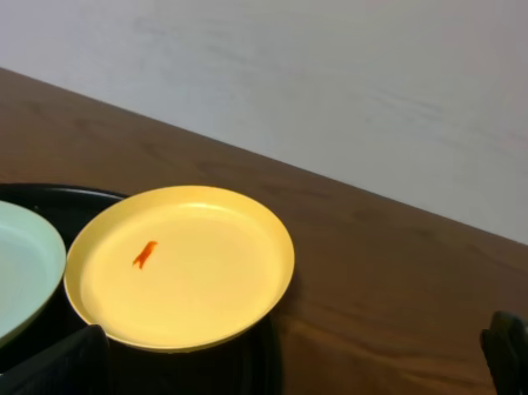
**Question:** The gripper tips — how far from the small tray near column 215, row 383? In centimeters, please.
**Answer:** About 19.3 centimeters from the small tray near column 215, row 383.

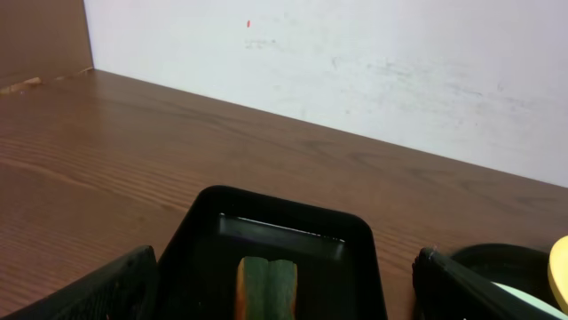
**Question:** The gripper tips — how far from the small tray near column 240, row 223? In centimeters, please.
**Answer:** About 24.3 centimeters from the small tray near column 240, row 223.

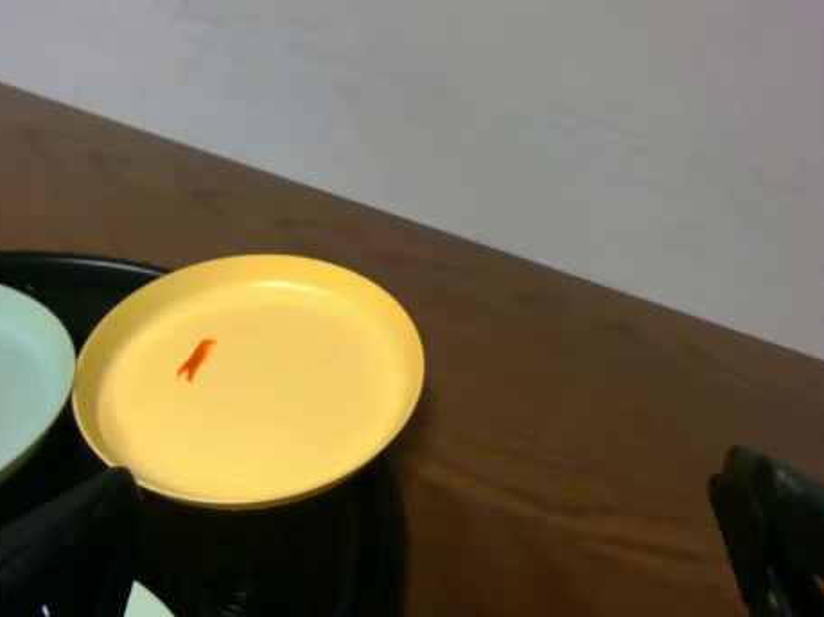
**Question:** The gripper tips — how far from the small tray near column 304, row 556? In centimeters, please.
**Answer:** About 19.3 centimeters from the small tray near column 304, row 556.

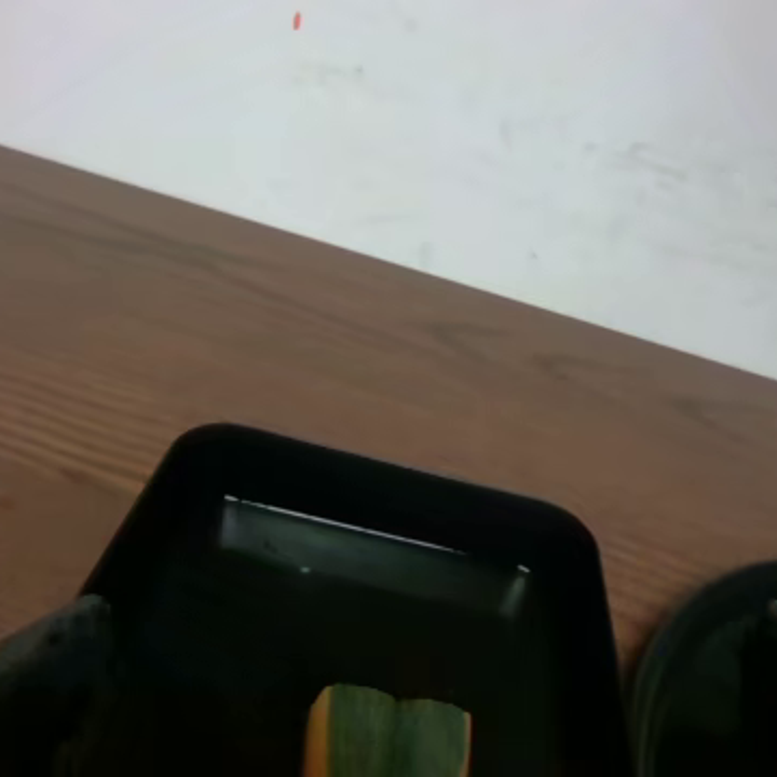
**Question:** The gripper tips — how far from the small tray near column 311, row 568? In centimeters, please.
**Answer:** About 22.2 centimeters from the small tray near column 311, row 568.

